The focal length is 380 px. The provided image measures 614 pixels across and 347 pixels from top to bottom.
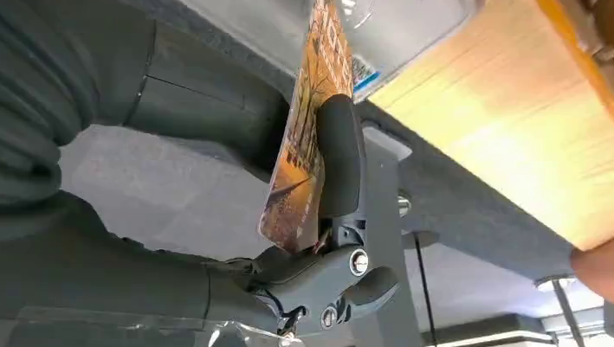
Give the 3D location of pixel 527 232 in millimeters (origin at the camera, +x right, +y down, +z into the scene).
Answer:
(1432, 382, 2356)

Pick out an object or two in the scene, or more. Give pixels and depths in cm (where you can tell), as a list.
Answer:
- card (301,156)
- white sensor (403,16): 15.5 cm

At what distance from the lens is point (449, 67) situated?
21.7 cm

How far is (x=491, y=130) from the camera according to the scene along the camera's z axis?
0.875ft

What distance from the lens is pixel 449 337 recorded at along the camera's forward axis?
4.94 metres

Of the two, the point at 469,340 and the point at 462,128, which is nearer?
the point at 462,128

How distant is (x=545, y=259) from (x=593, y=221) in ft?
9.59

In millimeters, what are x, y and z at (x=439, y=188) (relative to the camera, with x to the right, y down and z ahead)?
(655, 73, 1827)

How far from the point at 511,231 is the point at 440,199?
0.77 metres

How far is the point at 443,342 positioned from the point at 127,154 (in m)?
4.93

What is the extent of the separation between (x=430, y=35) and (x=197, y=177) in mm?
1616

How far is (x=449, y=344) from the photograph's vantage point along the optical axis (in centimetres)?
491.6

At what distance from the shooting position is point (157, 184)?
172.3cm

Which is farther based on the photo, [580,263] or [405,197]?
[405,197]

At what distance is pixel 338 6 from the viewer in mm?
151

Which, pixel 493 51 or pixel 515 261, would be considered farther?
pixel 515 261

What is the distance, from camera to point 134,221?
6.665ft

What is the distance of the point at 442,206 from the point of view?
78.73 inches
